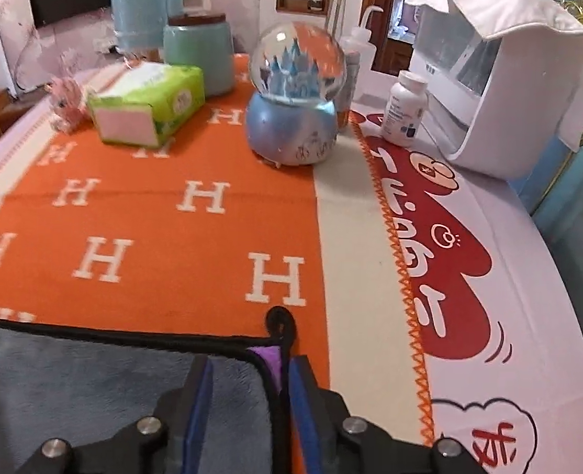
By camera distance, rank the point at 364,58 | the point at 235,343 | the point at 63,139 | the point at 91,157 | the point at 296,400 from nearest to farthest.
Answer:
the point at 296,400, the point at 235,343, the point at 91,157, the point at 63,139, the point at 364,58

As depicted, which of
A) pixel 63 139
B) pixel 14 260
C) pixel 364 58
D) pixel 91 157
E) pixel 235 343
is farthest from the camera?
pixel 364 58

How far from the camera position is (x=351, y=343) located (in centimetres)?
21.6

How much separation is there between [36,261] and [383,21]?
4.740 ft

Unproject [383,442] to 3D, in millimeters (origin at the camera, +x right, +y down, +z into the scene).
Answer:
(25, 50, 66)

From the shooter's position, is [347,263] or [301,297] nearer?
[301,297]

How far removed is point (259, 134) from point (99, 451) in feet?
1.037

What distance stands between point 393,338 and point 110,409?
0.202m

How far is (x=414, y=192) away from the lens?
35.3 cm

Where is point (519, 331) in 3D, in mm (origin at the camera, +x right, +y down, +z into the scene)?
(226, 79, 243)

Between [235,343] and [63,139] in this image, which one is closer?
[235,343]

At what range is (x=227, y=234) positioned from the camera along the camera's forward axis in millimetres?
270

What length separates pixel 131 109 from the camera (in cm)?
31.7

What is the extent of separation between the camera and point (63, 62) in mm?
1535

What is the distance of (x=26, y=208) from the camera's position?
0.271 m

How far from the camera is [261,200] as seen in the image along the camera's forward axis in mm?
305

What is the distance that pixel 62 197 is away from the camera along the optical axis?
0.285m

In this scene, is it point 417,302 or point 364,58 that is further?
point 364,58

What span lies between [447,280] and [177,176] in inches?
11.27

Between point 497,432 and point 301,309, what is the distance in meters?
0.191

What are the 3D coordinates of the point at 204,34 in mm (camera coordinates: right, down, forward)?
(-110, -294, 380)

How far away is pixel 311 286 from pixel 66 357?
19.0 centimetres

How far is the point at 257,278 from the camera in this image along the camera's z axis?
0.244m
